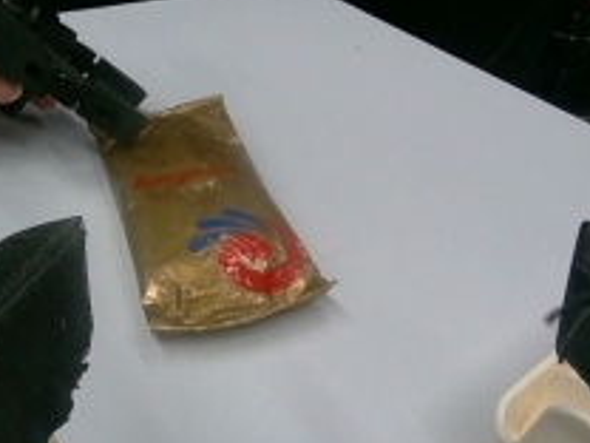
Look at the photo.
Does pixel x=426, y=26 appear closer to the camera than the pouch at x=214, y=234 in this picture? no
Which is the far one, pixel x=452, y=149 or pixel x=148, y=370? pixel x=452, y=149
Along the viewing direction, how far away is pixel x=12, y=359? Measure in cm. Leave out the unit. 6.8
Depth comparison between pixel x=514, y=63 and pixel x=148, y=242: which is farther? pixel x=514, y=63
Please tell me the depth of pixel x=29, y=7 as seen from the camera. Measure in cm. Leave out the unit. 36.5
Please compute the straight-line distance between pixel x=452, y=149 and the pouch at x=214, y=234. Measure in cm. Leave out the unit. 23.4
